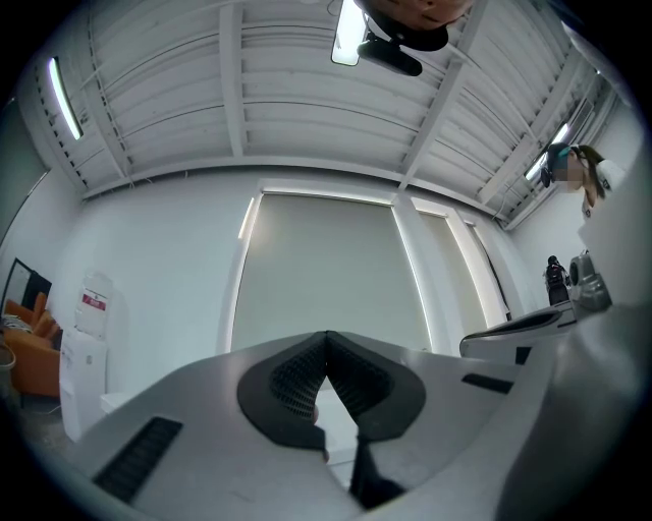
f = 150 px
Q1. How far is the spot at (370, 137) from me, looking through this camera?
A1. The depth is 4.5 feet.

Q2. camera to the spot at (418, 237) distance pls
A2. Roughly 4.6 feet from the viewpoint.

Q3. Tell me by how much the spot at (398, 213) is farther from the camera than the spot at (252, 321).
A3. 2.4 feet farther.

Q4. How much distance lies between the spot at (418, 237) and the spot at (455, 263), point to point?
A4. Close to 2.3 feet.

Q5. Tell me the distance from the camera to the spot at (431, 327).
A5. Maybe 3.5 feet.

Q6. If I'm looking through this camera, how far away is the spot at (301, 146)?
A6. The depth is 4.7 feet.

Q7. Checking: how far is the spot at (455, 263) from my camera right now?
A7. Approximately 5.0 feet.

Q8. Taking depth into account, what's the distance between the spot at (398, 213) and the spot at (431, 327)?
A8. I get 4.2 feet.

